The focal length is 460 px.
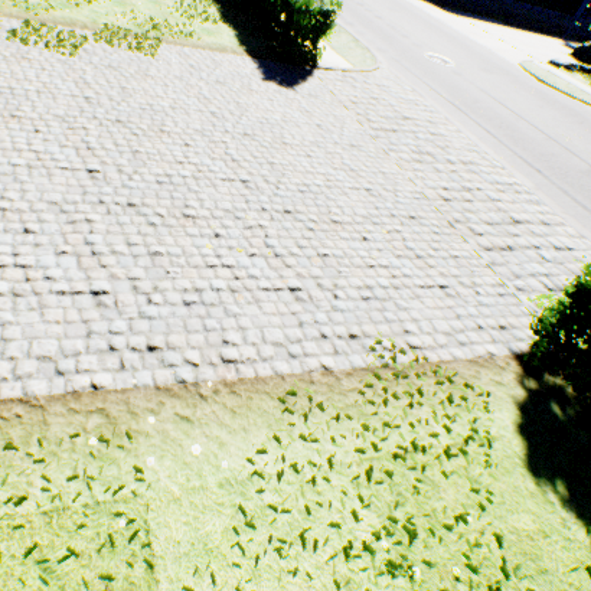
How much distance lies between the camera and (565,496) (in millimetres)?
5455

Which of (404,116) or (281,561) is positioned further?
(404,116)

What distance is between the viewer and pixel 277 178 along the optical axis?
8091mm

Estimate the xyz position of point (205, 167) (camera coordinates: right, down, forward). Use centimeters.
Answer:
(-155, -220, 757)

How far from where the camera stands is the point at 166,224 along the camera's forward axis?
624 centimetres

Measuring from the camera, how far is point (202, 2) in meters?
14.9

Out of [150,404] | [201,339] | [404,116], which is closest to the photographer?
[150,404]

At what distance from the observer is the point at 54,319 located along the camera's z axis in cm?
461

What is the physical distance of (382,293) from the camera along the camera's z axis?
679 centimetres

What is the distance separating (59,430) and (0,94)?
6.44 meters

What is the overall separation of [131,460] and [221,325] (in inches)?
71.8

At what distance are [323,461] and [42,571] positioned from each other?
2.50m

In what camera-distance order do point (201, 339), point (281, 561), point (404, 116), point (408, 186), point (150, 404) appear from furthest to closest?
point (404, 116)
point (408, 186)
point (201, 339)
point (150, 404)
point (281, 561)

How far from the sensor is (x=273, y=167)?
8.30 meters

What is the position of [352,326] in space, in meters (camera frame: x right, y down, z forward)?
(0.69, 0.36, 6.11)

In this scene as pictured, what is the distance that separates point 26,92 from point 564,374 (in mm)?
9568

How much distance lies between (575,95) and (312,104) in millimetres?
14631

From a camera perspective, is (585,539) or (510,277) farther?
(510,277)

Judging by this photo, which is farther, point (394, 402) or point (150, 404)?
point (394, 402)

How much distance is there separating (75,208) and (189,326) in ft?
7.97

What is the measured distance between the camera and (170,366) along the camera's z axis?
4754mm

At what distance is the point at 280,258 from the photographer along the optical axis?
21.5 feet

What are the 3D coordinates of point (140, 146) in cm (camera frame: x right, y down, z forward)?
(-266, -256, 739)
